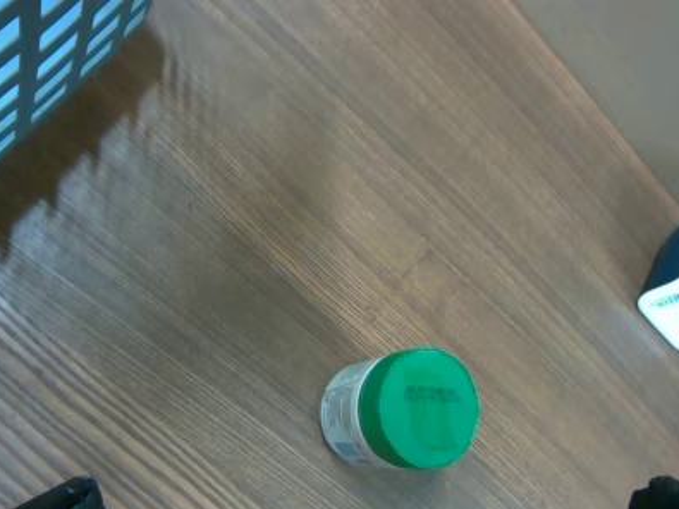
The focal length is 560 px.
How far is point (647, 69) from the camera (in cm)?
52.6
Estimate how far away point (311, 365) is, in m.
0.367
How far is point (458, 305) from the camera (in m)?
0.435
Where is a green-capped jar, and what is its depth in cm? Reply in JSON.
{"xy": [401, 401], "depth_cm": 29.6}
